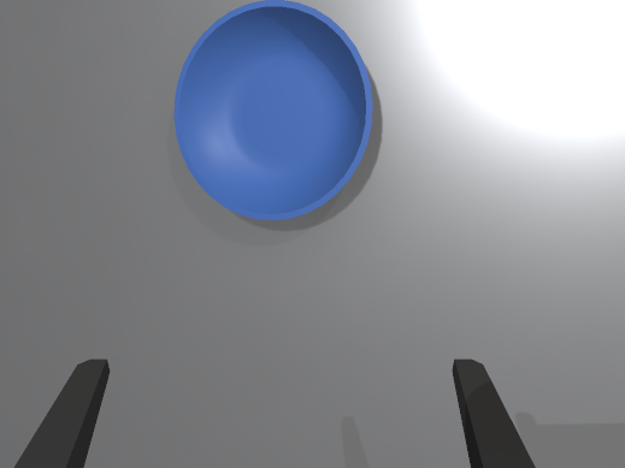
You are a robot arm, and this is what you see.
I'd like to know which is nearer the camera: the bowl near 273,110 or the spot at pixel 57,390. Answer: The bowl near 273,110
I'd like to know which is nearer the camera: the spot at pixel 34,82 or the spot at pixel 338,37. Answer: The spot at pixel 338,37
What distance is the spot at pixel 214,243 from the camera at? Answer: 14.2 inches
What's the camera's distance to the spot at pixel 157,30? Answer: 14.2 inches
